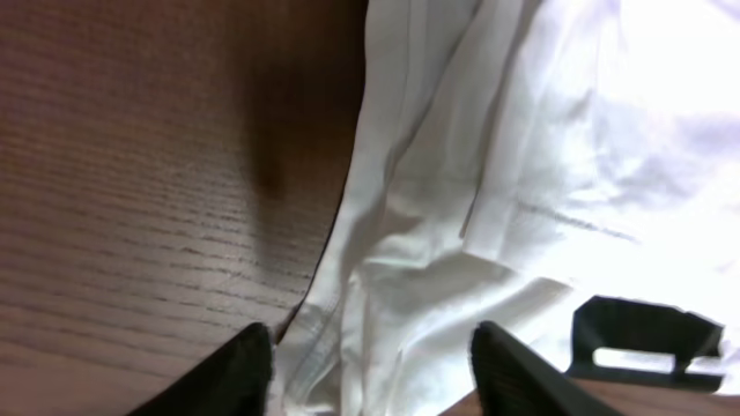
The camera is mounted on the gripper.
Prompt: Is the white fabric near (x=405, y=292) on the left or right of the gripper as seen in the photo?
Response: right

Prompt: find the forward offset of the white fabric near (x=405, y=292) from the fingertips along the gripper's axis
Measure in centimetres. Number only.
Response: 3.8

